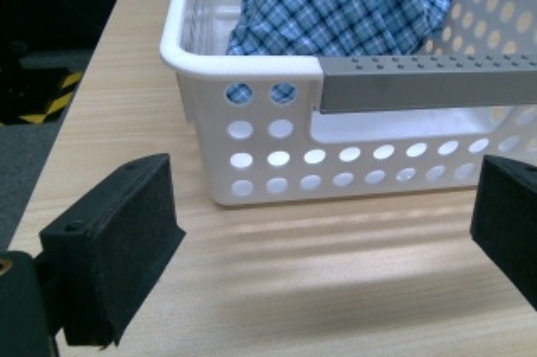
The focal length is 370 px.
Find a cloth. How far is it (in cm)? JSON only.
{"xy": [334, 4], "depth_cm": 17.7}
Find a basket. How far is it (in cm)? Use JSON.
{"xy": [359, 125], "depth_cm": 20.8}
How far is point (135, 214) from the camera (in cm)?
7.4
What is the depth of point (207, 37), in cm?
23.0
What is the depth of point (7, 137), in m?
1.135
